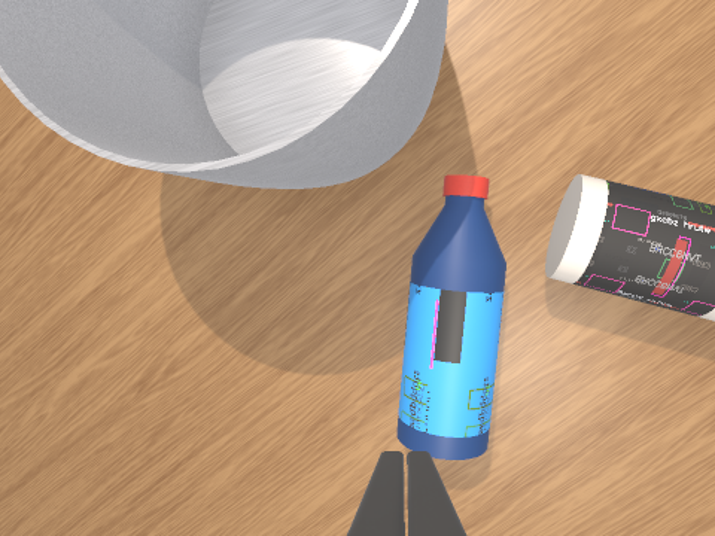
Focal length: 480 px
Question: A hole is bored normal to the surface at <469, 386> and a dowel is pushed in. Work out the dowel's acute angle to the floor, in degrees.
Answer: ~62 deg.

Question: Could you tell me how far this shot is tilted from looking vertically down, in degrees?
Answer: ~13 deg.

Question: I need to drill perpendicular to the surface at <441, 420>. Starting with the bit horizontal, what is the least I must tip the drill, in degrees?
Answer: ~88 deg.

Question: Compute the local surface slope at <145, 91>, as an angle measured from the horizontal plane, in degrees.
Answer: ~86 deg.

